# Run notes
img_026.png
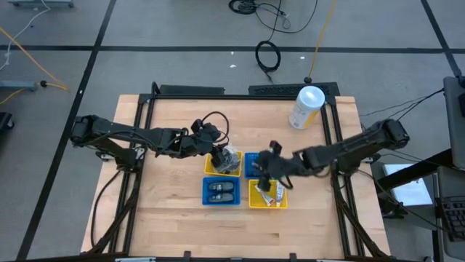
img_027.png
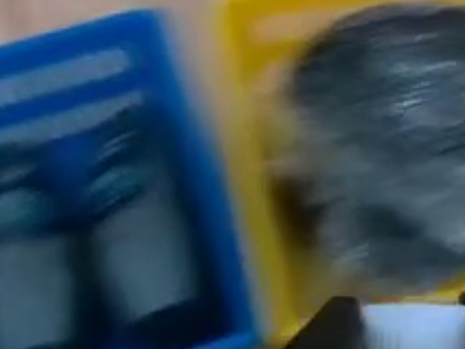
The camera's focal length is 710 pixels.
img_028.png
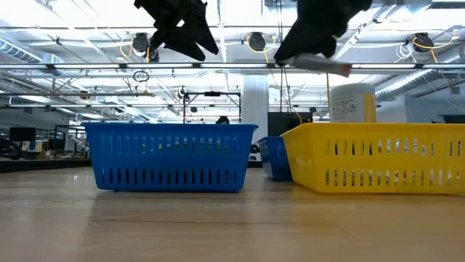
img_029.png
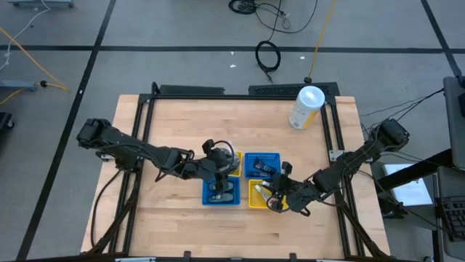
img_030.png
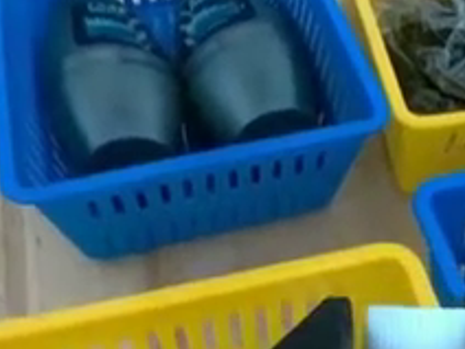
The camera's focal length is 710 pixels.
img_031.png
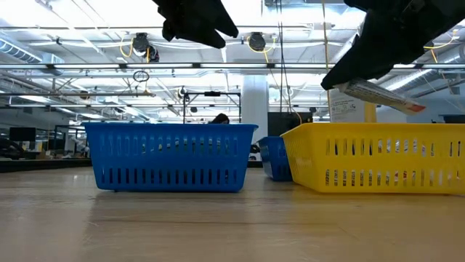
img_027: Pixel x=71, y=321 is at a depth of 257 mm.
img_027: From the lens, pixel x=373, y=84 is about 248 mm away.
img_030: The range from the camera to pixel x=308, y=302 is 183 mm.
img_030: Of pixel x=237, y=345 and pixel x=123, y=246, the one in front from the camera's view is pixel x=237, y=345.
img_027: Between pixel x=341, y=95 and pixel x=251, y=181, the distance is 44 mm.
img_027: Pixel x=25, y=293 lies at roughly 255 mm from the camera.
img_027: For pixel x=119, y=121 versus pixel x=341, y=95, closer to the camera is pixel x=341, y=95.
